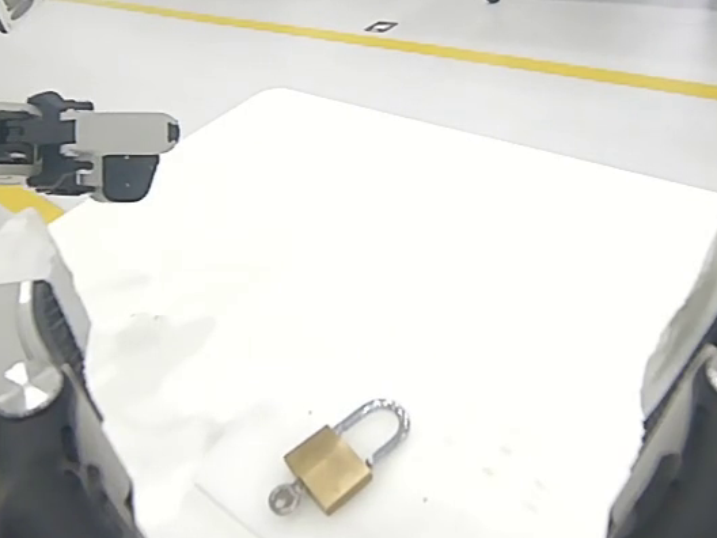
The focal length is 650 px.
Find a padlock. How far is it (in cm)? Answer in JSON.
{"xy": [332, 473], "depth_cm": 37.6}
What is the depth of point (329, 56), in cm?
292.3
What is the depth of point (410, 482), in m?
0.37
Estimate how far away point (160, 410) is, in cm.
45.5
